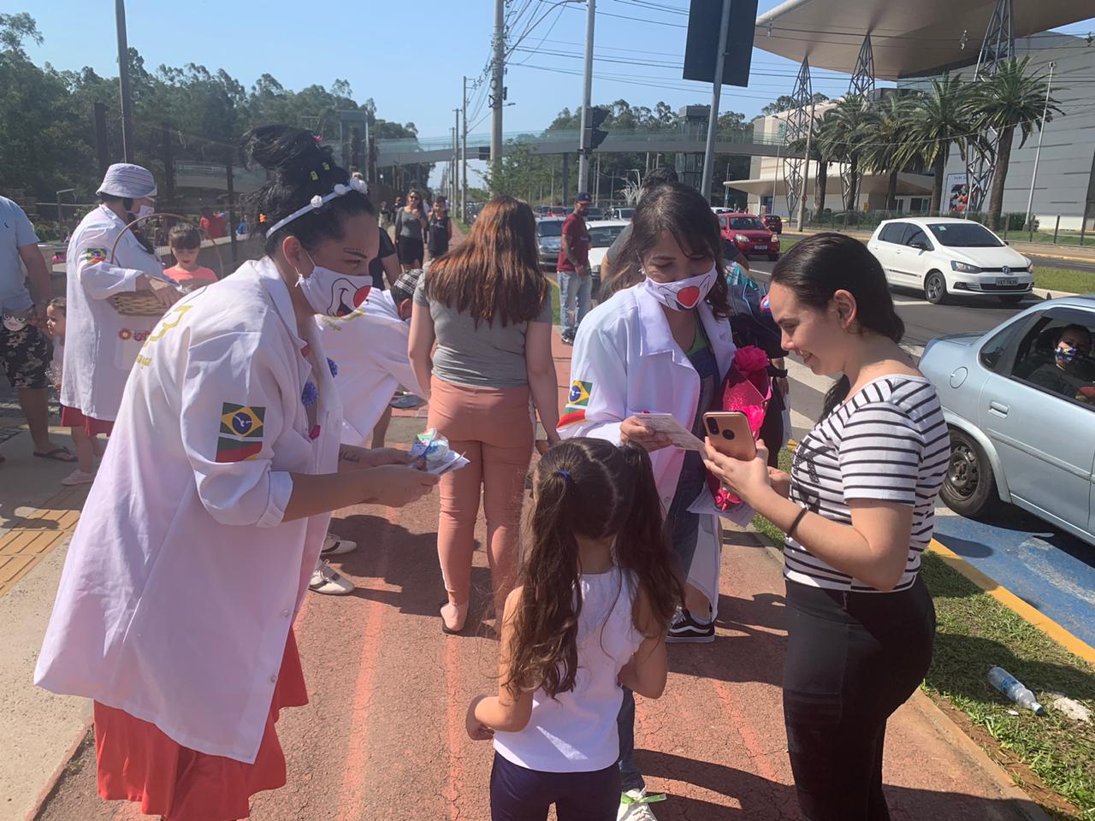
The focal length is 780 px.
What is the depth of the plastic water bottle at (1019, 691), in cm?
334.4
